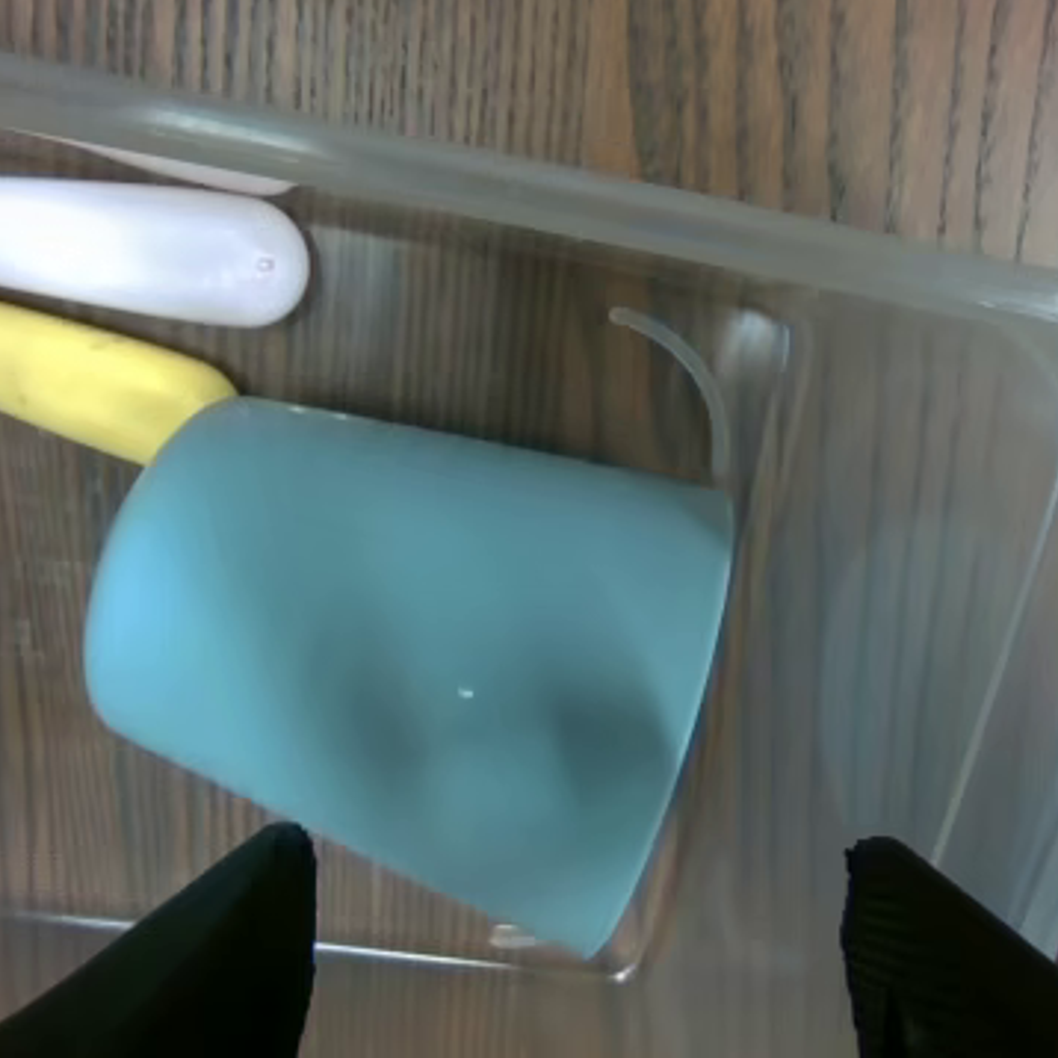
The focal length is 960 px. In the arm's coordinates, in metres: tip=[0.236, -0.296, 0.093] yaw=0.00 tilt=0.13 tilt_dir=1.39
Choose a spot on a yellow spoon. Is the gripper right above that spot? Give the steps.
Yellow spoon: at (93, 382)
Where the gripper would land: (569, 535)
Gap right in the image: about -0.084 m
Gap up in the image: about 0.032 m
Image right, in the arm's axes = (cos(yaw), sin(yaw)) = (cos(0.00), sin(0.00)) = (1.000, 0.000)
Image up, in the arm's axes = (-sin(yaw), cos(yaw)) = (0.000, 1.000)
Move = gap right * image right + gap up * image up = -0.084 * (1.000, 0.000) + 0.032 * (0.000, 1.000) = (-0.084, 0.032) m
Target = tip + move = (0.236, -0.296) + (-0.084, 0.032) = (0.152, -0.264) m
Distance to move = sqrt((-0.084)^2 + 0.032^2) = 0.090 m
Lined up (within 0.02 m)? 0.090 >= 0.02, so no
